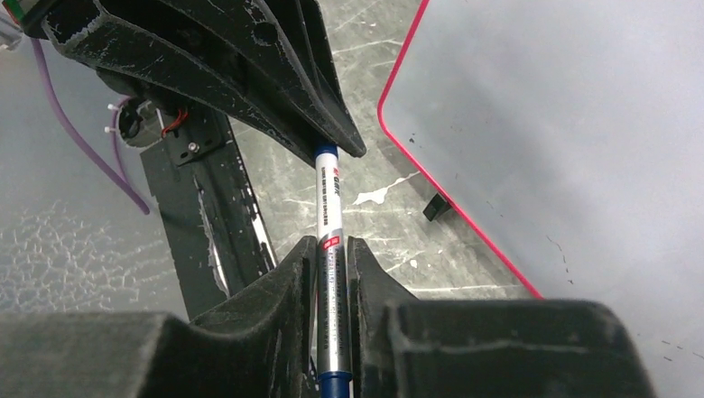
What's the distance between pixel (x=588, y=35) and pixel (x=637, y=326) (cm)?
That's roughly 20.3 cm.
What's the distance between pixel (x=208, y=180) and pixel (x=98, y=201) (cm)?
That's roughly 16.3 cm.
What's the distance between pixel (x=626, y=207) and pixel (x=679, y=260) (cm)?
That's roughly 4.3 cm.
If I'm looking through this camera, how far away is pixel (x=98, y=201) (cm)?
The camera is 50.4 cm from pixel (x=98, y=201).
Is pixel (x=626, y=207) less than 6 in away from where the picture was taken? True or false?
False.
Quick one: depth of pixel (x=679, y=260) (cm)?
23.8 cm from the camera.
